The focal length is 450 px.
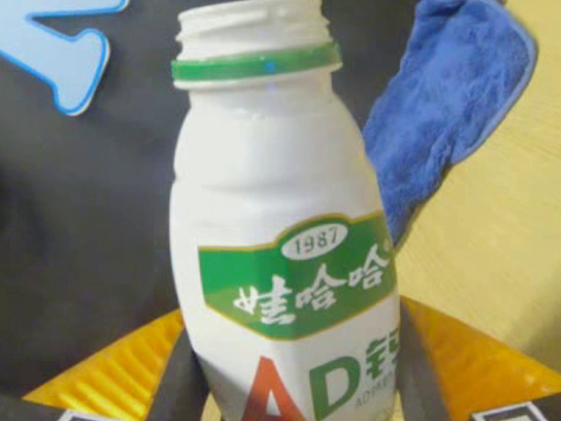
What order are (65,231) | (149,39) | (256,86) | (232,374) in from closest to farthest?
1. (256,86)
2. (232,374)
3. (149,39)
4. (65,231)

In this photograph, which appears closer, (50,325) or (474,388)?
(474,388)

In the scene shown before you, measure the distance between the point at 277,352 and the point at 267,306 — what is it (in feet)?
0.049

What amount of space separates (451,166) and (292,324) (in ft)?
1.110

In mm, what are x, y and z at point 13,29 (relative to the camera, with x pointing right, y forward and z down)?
(-376, 483, -257)

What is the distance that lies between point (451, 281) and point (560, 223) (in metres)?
0.104

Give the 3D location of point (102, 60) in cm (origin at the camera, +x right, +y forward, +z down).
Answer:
(-23.3, 50.7, -20.8)

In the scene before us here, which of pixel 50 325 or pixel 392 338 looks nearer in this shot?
pixel 392 338

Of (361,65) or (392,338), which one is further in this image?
(361,65)

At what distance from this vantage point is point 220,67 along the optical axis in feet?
0.263

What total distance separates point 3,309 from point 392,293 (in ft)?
2.587

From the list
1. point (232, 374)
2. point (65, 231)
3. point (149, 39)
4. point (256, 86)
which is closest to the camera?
point (256, 86)

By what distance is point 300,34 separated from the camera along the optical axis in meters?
0.082

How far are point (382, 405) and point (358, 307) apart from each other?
0.050m

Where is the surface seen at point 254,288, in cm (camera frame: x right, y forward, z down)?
(-0.5, 9.1, 1.8)

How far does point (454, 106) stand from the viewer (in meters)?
0.385

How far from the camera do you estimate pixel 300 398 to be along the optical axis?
104 mm

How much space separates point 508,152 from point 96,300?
62.5 cm

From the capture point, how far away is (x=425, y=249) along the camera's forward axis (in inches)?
14.60

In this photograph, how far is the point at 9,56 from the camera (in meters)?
0.499

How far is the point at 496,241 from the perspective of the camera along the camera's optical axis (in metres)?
0.292

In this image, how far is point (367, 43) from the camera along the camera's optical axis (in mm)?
521

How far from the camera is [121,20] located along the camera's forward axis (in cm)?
49.1
